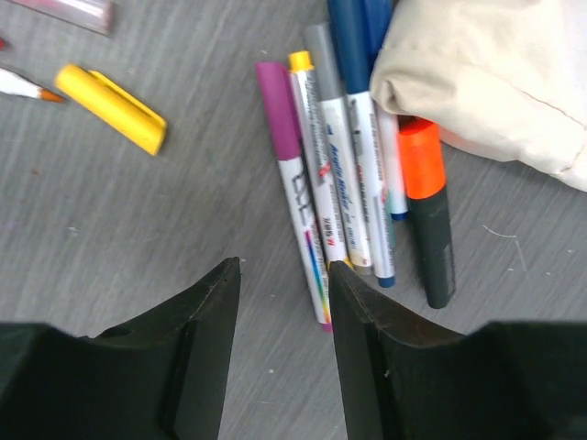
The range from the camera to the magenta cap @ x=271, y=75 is 6 in.
